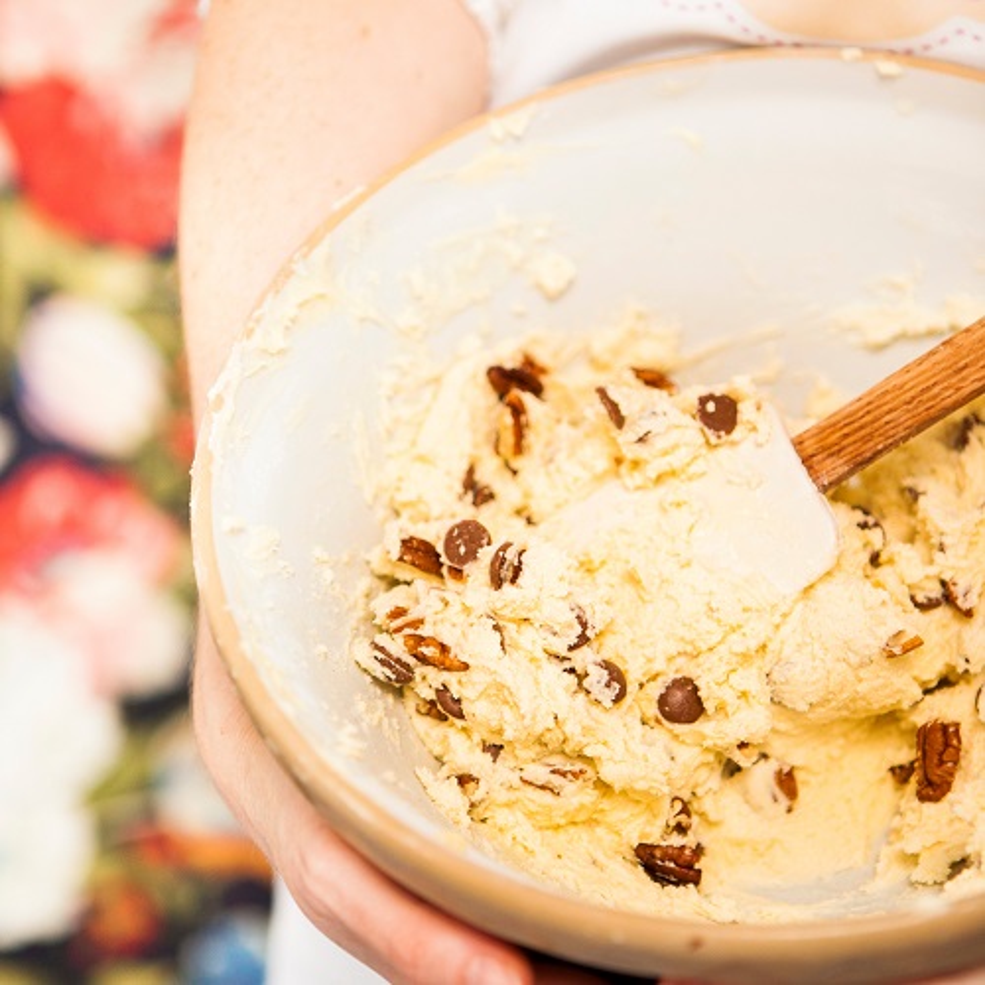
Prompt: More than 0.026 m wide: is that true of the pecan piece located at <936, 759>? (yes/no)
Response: No.

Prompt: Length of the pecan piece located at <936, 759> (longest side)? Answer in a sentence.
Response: The actual length of the pecan piece located at <936, 759> is close to 0.020 m.

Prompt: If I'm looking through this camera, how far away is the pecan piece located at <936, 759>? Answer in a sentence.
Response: The depth at the pecan piece located at <936, 759> is 0.469 m.

